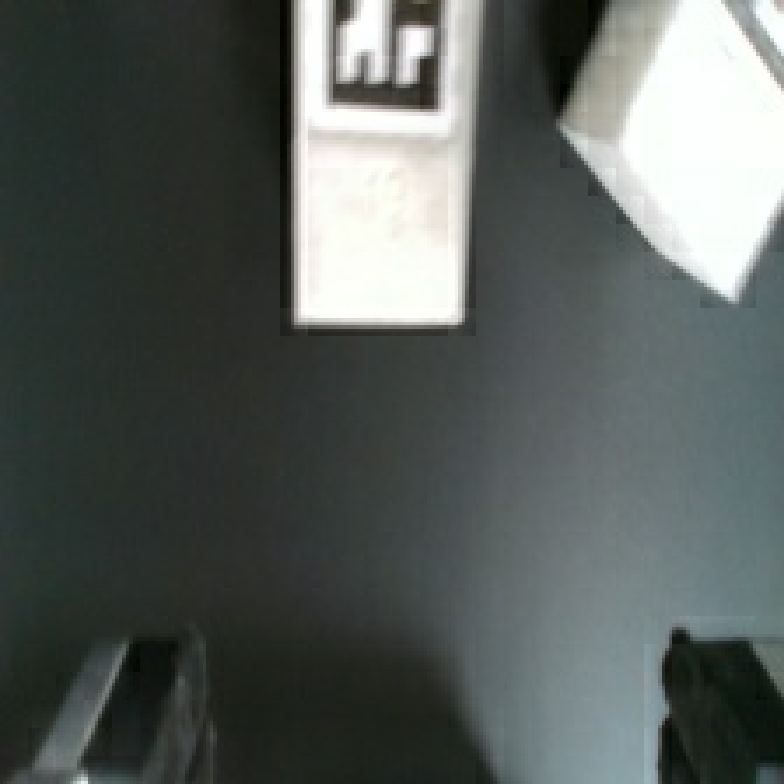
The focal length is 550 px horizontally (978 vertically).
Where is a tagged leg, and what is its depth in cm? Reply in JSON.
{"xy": [379, 176], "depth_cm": 9.6}
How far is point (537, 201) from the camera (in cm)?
12.8
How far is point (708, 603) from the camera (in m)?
0.151
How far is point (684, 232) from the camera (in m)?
0.100
